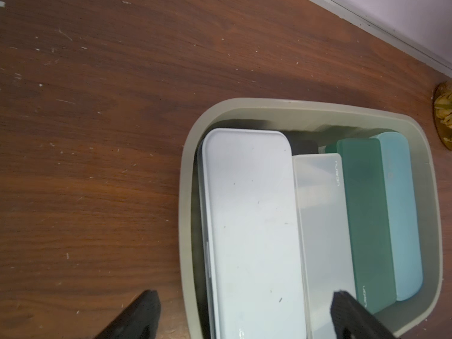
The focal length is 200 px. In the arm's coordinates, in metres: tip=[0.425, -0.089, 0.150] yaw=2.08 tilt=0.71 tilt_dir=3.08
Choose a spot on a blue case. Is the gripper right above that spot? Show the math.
Blue case: pixel (403, 221)
Spot straight below the gripper: (202, 249)
Offset right in the picture ≈ 0.287 m
Offset up in the picture ≈ 0.010 m
Picture right, in the arm's axes = (cos(yaw), sin(yaw)) = (cos(2.08), sin(2.08)) = (-0.487, 0.873)
Picture up, in the arm's axes = (-sin(yaw), cos(yaw)) = (-0.873, -0.487)
Move = offset right × picture right + offset up × picture up = 0.287 × (-0.487, 0.873) + 0.010 × (-0.873, -0.487) = (-0.148, 0.246) m
Target = tip + move = (0.425, -0.089) + (-0.148, 0.246) = (0.277, 0.157) m
Distance to move = √((-0.148)² + 0.246²) = 0.287 m
Lined up (within 0.02 m)? 0.287 ≥ 0.02, so no
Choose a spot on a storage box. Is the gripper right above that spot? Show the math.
Storage box: pixel (323, 122)
Spot straight below the gripper: (202, 249)
Offset right in the picture ≈ 0.152 m
Offset up in the picture ≈ 0.129 m
Picture right, in the arm's axes = (cos(yaw), sin(yaw)) = (cos(2.08), sin(2.08)) = (-0.487, 0.873)
Picture up, in the arm's axes = (-sin(yaw), cos(yaw)) = (-0.873, -0.487)
Move = offset right × picture right + offset up × picture up = 0.152 × (-0.487, 0.873) + 0.129 × (-0.873, -0.487) = (-0.187, 0.070) m
Target = tip + move = (0.425, -0.089) + (-0.187, 0.070) = (0.238, -0.019) m
Distance to move = √((-0.187)² + 0.070²) = 0.200 m
Lined up (within 0.02 m)? 0.200 ≥ 0.02, so no
